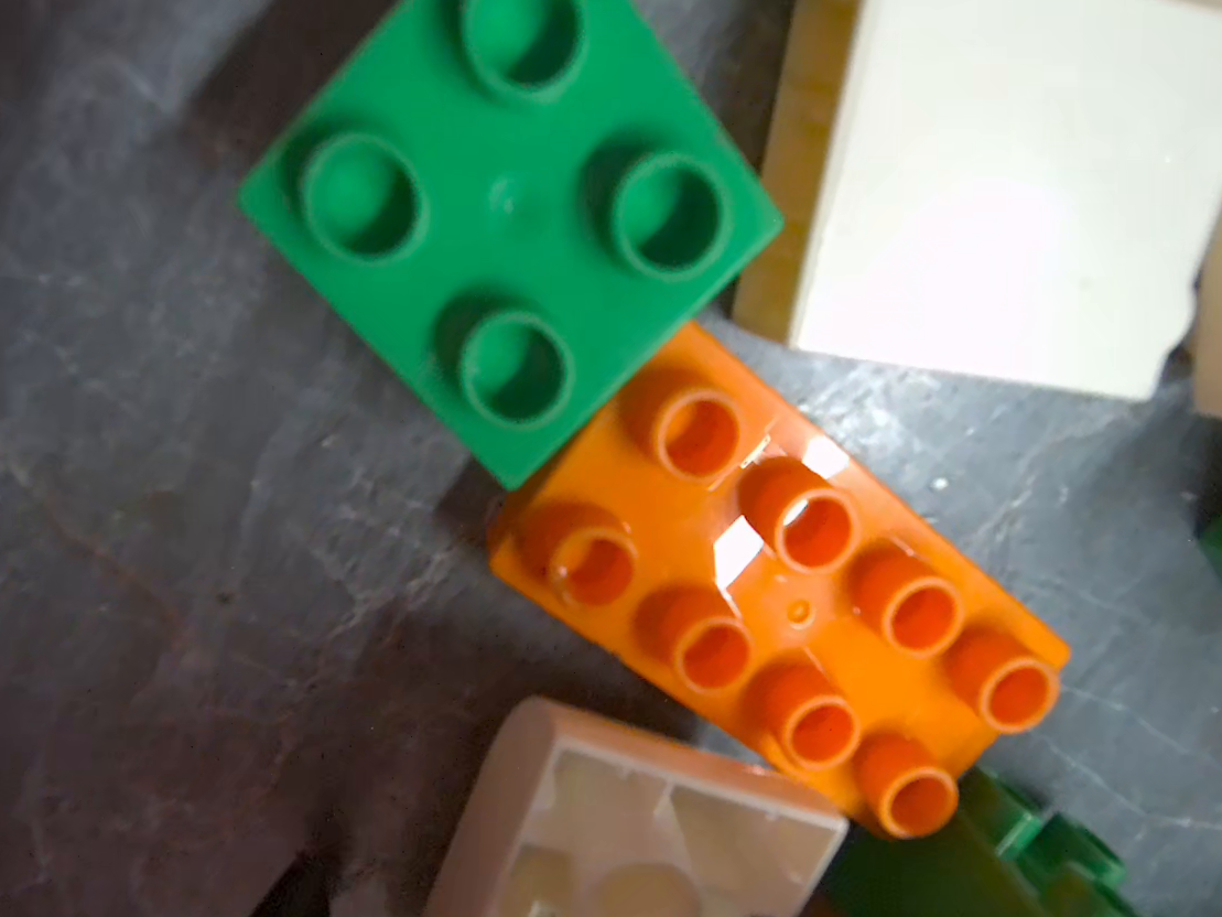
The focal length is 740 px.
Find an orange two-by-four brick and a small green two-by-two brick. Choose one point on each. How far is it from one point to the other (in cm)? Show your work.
Orange two-by-four brick: pixel (707, 540), depth: about 8.0 cm
Small green two-by-two brick: pixel (509, 195), depth: about 5.8 cm
Offset in the image plane: about 3.4 cm
Depth offset = 8.0 - 5.8 = 2.2 cm
Total distance = sqrt(offset in the image plane^2 + depth offset^2) = sqrt(3.4^2 + 2.2^2) = 4.0 cm
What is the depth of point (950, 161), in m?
0.064
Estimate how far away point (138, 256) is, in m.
0.074
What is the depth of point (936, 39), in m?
0.061
